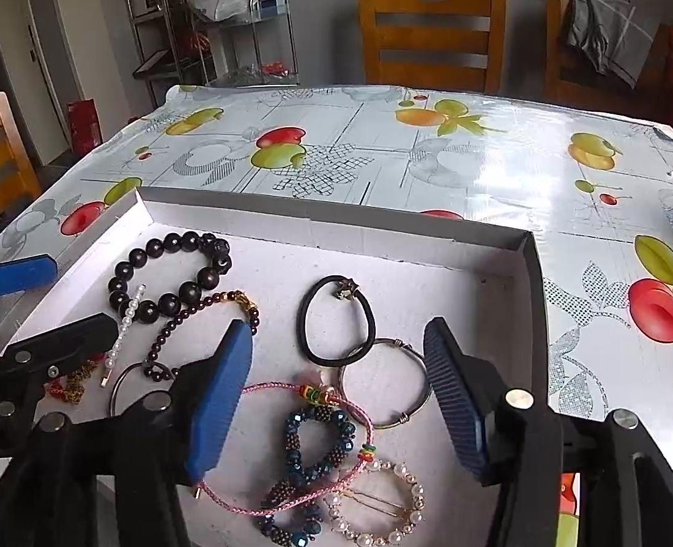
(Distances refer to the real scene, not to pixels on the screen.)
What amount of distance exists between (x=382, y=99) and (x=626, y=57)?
80.4cm

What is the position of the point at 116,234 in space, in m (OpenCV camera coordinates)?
(-0.177, -0.028, 0.266)

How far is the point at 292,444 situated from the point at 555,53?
1.075m

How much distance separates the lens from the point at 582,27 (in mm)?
652

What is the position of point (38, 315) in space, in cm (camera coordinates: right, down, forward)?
(-20.9, 3.6, 20.4)

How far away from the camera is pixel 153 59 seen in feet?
6.591

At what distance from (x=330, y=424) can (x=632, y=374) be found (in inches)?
6.58

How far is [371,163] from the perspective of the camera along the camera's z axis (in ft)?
1.081

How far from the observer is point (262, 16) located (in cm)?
93.1

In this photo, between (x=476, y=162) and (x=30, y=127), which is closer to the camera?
(x=476, y=162)

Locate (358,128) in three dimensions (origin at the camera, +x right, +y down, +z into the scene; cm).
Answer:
(2.4, -15.5, 38.4)

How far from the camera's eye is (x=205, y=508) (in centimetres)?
13.9

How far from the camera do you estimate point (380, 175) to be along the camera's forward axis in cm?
31.5

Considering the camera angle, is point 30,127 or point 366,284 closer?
point 366,284

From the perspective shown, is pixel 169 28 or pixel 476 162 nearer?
pixel 476 162

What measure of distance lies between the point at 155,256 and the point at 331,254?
0.132 metres

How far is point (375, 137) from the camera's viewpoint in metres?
0.367

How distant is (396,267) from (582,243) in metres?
0.143

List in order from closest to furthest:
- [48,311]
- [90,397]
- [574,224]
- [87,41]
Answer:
[90,397]
[48,311]
[574,224]
[87,41]

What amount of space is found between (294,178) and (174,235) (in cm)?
12.1

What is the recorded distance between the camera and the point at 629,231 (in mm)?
232

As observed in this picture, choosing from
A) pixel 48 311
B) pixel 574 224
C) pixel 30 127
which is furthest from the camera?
pixel 30 127

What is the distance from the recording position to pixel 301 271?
9.34 inches
